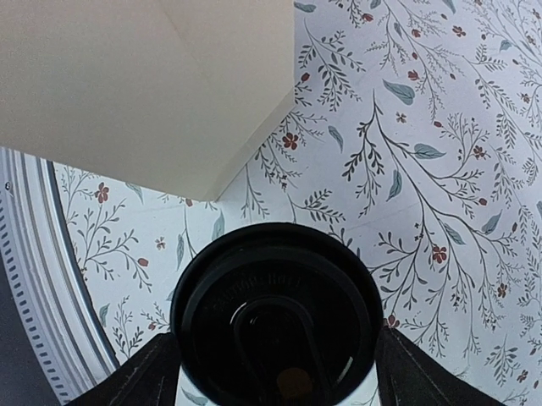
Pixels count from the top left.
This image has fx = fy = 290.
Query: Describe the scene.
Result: A round black lid sits between two dark gripper fingers at the bottom of the view. Behind it is a pale surface printed with leafy sprigs and small reddish flowers. A plain cream object with flat sides fills the upper left, and a striped grey and white border runs along the left edge.
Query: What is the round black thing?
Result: It looks like a black plastic lid, like one for a takeaway coffee cup.
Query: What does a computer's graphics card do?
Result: It produces the images that a computer shows on its screen.
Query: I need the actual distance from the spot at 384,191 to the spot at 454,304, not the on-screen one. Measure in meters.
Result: 0.126 meters.
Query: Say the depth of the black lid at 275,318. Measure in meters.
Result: 0.109 meters.
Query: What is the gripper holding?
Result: The gripper appears to be holding a round black lid between its two fingers.
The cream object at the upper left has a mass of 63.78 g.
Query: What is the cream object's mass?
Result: 63.78 g
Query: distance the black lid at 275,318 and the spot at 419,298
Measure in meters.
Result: 0.172 meters.
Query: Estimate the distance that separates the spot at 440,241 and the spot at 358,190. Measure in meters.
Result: 0.088 meters.
